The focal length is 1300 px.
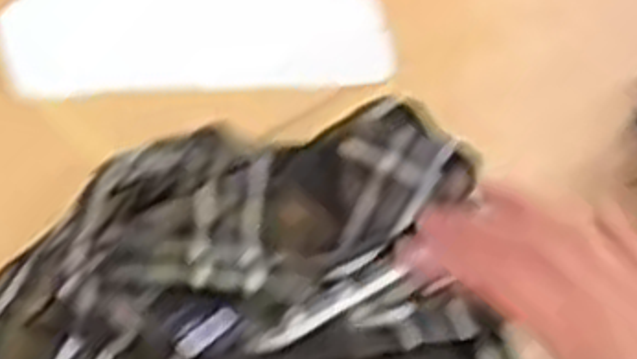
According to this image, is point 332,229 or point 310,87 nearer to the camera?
point 332,229

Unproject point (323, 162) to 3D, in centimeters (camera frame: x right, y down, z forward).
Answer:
(0.2, -0.9, 67.8)

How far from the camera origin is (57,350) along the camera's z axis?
0.60 m

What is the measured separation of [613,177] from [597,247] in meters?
0.30

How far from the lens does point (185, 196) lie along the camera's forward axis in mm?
647

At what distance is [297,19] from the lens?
2.613 ft

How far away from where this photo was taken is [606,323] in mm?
461

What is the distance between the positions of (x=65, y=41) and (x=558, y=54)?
315 mm

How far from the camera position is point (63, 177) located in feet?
2.37

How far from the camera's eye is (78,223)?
25.04 inches

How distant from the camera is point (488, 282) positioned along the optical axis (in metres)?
0.48

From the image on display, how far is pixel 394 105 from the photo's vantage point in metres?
0.70

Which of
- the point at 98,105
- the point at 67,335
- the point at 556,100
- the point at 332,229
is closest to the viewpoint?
the point at 67,335

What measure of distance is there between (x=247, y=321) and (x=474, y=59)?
1.000 ft

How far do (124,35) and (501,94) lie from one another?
9.84 inches

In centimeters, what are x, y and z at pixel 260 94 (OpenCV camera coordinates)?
(-3.4, -4.9, 75.5)

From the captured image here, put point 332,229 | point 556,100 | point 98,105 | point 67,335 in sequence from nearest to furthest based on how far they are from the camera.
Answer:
point 67,335, point 332,229, point 98,105, point 556,100

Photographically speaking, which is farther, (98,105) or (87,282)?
(98,105)

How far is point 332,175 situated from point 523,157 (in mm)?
216

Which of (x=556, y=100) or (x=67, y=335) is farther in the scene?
(x=556, y=100)

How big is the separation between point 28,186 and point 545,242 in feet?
1.11

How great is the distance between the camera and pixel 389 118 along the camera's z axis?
68.9 cm

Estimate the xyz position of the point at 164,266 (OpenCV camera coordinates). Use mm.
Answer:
(-74, 42, 627)
